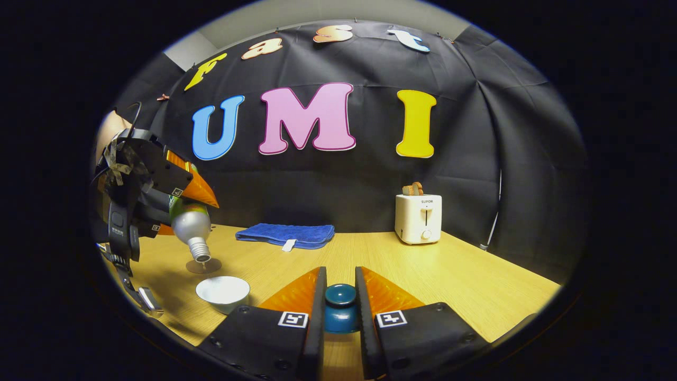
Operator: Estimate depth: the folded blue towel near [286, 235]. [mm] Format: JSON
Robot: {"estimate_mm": 594}
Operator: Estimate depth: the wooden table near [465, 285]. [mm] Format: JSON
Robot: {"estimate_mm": 205}
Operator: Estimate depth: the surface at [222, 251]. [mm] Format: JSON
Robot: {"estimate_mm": 414}
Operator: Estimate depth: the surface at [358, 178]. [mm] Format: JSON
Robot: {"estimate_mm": 649}
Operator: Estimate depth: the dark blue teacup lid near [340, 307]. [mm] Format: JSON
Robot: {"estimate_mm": 91}
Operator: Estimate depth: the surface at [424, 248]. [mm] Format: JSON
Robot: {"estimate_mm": 439}
